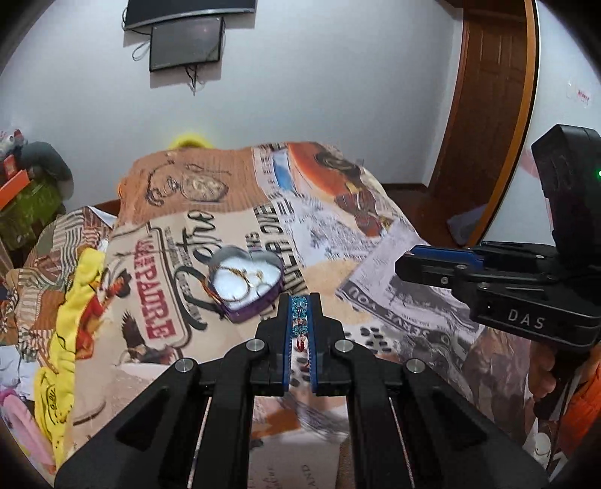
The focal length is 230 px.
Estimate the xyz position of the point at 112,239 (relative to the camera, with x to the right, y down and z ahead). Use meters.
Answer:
(-0.406, -0.007, 0.375)

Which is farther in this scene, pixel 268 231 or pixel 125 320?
pixel 268 231

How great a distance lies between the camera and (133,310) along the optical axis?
243 millimetres

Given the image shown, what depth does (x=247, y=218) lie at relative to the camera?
0.437 m

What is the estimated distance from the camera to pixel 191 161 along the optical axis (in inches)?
24.88

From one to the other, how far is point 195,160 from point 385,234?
593mm

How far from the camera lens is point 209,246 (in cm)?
35.2

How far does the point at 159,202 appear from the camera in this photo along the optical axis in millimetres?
471

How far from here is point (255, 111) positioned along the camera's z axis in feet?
3.996

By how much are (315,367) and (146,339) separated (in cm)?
25.4

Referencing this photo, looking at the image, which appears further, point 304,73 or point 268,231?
point 304,73

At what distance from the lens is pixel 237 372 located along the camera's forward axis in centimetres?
6.6

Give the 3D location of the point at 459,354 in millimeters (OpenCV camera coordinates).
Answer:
(207, 147, 224)

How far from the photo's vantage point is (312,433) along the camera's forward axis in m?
0.145

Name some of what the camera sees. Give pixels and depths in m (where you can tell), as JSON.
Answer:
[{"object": "blue beaded bracelet", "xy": [299, 320]}, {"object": "purple heart-shaped jewelry box", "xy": [246, 280], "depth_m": 0.297}, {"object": "wooden door", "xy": [488, 112]}, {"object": "yellow cloth", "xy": [71, 312]}]

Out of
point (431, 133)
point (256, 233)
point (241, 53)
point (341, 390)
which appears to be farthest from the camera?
point (431, 133)

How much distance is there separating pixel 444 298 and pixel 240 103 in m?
1.366

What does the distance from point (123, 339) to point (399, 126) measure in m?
2.036
